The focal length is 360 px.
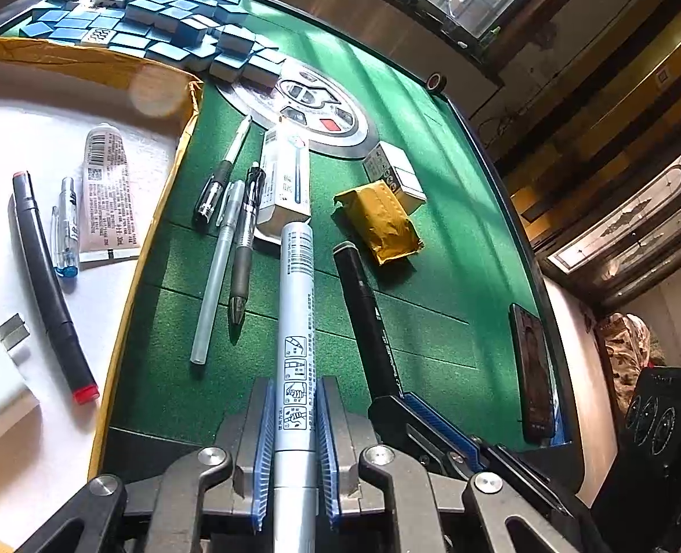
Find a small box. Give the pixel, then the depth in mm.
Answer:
[398,175], 347 mm

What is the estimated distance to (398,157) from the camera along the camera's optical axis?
371 mm

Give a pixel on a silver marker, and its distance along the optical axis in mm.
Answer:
(295, 320), 135 mm

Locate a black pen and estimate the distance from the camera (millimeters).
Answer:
(218, 181), 243 millimeters

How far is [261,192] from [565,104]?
1.782m

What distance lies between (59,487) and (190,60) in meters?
0.391

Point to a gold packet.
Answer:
(384, 221)

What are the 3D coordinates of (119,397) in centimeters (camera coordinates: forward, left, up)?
(14.6, 10.9, -6.0)

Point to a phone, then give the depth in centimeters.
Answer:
(535, 372), 37.0 centimeters

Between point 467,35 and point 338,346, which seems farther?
point 467,35

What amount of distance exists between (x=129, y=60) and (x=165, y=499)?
29.3cm

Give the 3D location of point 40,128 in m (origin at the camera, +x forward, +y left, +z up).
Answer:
(0.175, 0.212, 0.114)

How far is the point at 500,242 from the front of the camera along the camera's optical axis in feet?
1.686

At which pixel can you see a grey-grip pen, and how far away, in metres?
(245, 250), 0.225 metres

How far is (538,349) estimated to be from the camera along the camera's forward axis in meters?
0.398

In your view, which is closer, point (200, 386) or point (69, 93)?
point (200, 386)

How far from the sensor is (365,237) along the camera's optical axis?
1.006ft

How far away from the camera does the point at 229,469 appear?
7.2cm

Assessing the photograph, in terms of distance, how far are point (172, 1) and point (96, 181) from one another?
1.111ft

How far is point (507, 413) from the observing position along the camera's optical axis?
0.319 m

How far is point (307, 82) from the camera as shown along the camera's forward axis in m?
0.433

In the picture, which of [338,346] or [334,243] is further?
[334,243]

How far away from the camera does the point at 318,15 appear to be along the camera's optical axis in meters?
1.169
